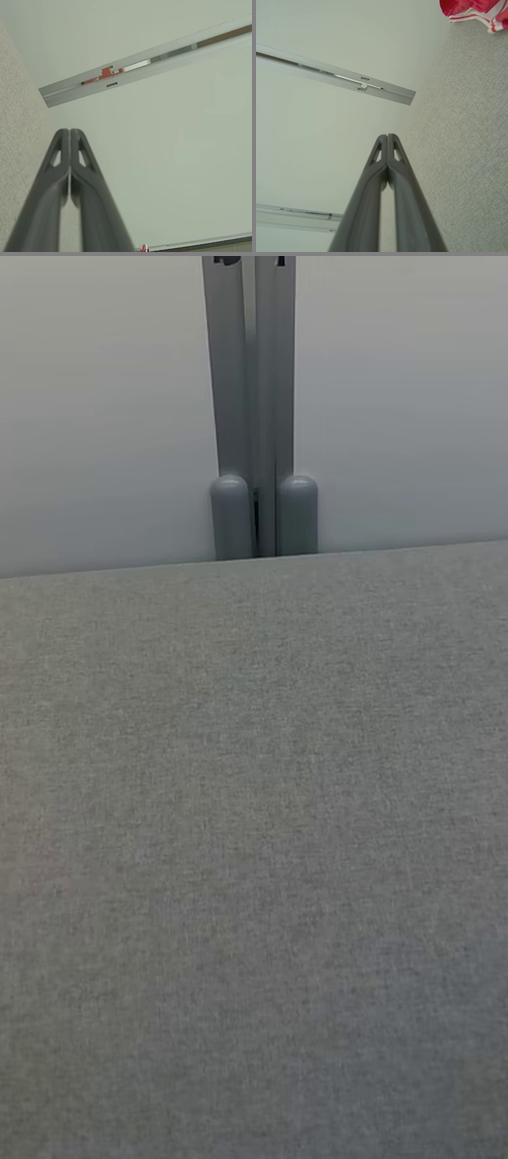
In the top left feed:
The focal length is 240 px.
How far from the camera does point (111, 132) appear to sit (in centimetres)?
88.0

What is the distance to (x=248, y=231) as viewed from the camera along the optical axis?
48.89 inches

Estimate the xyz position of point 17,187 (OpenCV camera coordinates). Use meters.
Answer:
(-0.128, 0.075, 0.263)

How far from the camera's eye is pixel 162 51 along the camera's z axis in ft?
2.463

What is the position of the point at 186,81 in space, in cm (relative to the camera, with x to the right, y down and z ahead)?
(18.2, -14.0, 80.9)

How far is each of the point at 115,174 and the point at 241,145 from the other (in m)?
0.462

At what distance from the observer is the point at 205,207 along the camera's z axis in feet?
3.762

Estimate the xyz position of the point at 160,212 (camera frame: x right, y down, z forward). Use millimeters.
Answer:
(148, 389, 1144)

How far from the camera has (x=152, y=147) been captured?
3.070 feet

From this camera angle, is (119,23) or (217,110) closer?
(119,23)

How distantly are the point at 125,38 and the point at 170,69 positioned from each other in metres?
0.171

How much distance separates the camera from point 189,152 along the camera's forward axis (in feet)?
3.171

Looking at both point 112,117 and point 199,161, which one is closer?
point 112,117

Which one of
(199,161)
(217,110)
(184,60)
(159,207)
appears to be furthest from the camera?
(159,207)

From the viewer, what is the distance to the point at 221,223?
1.218m

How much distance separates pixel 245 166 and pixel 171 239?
523mm

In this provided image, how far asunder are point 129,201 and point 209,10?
77.8 centimetres

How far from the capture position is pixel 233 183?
107.7 centimetres

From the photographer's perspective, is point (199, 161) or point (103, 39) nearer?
point (103, 39)

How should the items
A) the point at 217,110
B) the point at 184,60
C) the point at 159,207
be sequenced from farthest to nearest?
1. the point at 159,207
2. the point at 217,110
3. the point at 184,60

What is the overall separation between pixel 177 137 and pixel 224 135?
0.157 m

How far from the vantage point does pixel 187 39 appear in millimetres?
745

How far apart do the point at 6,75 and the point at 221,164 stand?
0.907 meters
